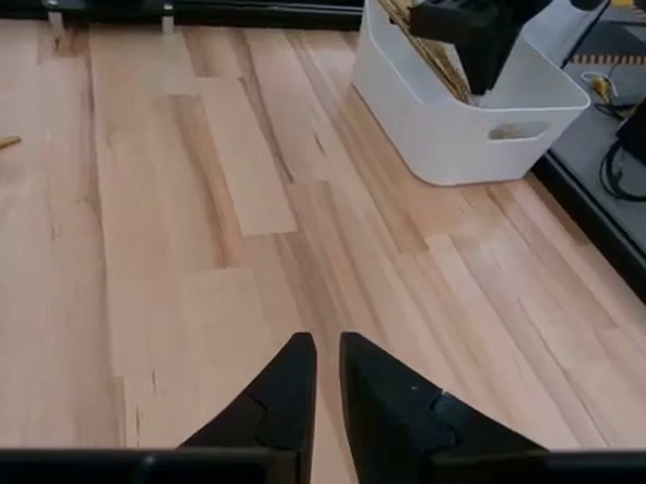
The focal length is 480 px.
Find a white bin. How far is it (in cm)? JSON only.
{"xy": [465, 144], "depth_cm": 37.3}
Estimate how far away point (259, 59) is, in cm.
49.3
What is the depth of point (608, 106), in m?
2.323
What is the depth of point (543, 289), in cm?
35.8
